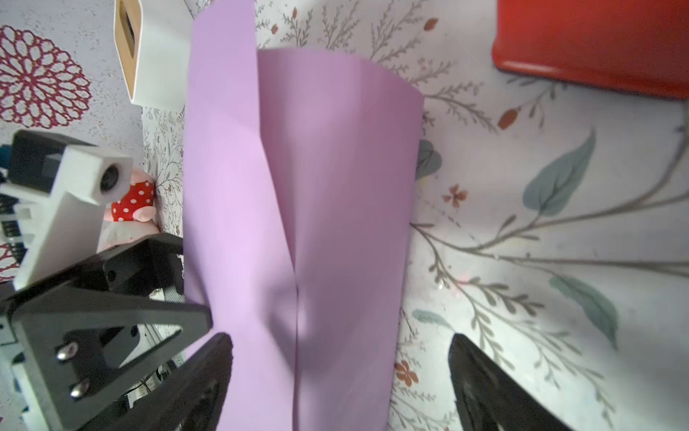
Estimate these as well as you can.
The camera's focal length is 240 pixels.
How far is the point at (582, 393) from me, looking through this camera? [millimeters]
99 mm
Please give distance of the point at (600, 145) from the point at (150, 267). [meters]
0.286 m
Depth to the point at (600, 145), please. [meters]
0.090 m
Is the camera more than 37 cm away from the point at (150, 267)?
no
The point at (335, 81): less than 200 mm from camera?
yes
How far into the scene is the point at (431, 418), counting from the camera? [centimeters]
14.1 cm
